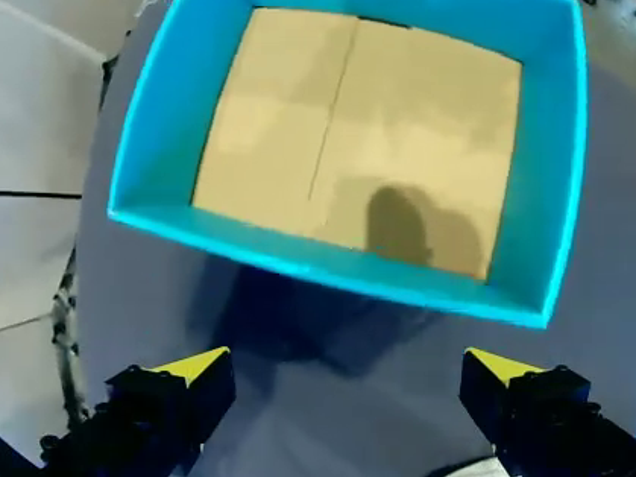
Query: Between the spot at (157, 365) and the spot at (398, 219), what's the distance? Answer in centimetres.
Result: ~39.5 cm
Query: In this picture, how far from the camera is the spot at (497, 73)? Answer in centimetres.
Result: ~29.8 cm
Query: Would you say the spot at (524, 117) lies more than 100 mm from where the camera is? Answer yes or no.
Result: Yes
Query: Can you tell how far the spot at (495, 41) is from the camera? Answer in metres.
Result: ~0.276 m
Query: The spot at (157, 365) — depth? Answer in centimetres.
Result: ~40.9 cm
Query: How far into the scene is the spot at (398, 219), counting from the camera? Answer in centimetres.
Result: ~33.1 cm
